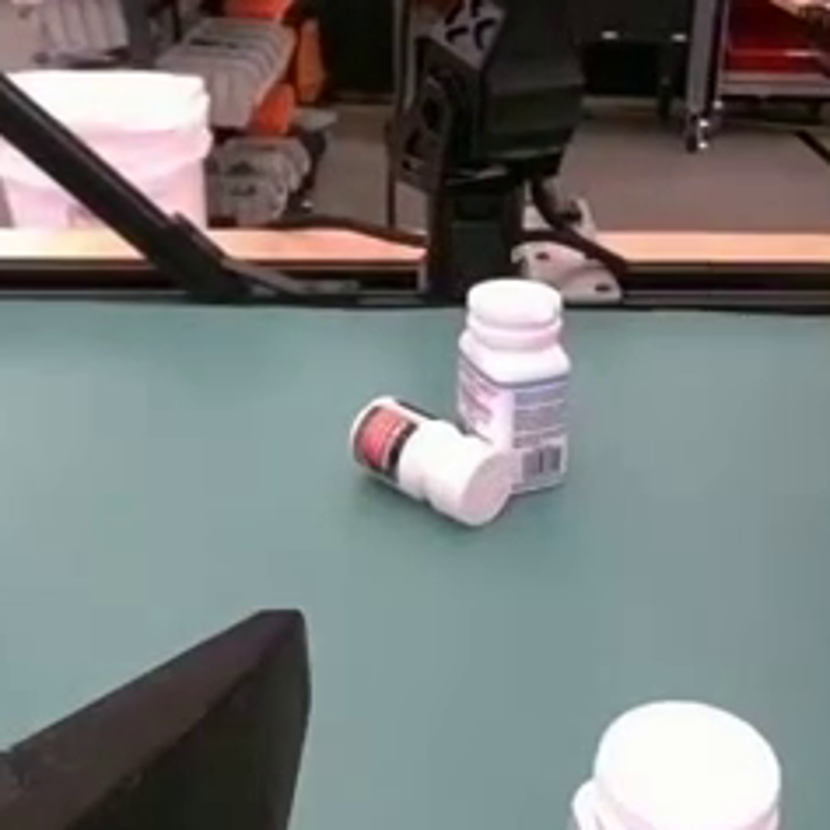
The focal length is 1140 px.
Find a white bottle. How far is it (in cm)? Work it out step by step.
Position in the image: (513, 386)
Opposite edges: (514, 281), (514, 453)
Span in the image = 453 - 281 = 172 px
True span ≈ 7.1 cm
Distance = focal length × true span / span in the image = 1140 × 7.1 / 172 = 47.1 cm
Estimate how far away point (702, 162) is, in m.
3.64
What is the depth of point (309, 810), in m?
0.33
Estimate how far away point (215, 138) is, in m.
2.86
